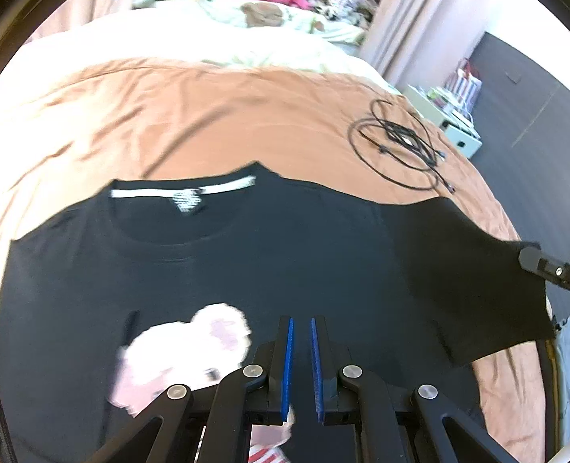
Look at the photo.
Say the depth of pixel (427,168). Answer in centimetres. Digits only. 42.8
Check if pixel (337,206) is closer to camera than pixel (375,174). Yes.
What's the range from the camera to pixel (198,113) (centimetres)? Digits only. 34.9
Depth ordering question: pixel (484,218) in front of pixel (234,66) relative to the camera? Yes.
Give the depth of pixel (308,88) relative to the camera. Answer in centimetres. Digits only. 46.5
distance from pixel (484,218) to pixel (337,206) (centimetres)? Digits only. 37.9
